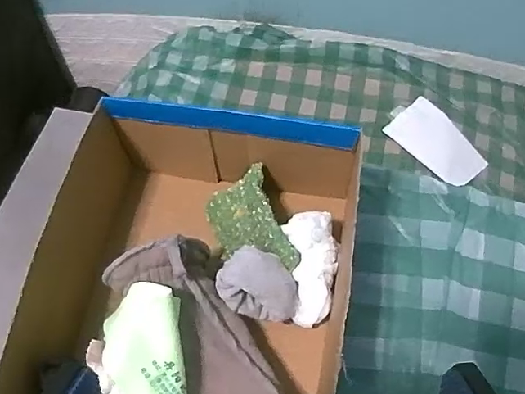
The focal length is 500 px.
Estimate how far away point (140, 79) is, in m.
0.983
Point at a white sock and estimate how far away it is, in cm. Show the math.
Location: (316, 261)
Edges: (307, 212), (320, 323)
Size in pixels = √((320 − 307)² + (323 − 212)²) = 112 px
Physical size ≈ 9.2 cm
Distance from the camera = focal length × physical size / size in pixels = 500 × 9.2 / 112 = 41.1 cm
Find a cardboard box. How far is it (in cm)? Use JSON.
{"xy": [181, 187], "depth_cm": 48.6}
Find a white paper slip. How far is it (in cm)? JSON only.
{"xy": [433, 151], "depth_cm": 87.8}
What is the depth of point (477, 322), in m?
0.420
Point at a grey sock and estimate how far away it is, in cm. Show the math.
Location: (258, 287)
Edges: (220, 268), (297, 303)
Size in pixels = √((297 − 220)² + (303 − 268)²) = 85 px
Physical size ≈ 6.7 cm
Distance from the camera = focal length × physical size / size in pixels = 500 × 6.7 / 85 = 39.4 cm
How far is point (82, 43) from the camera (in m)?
1.112
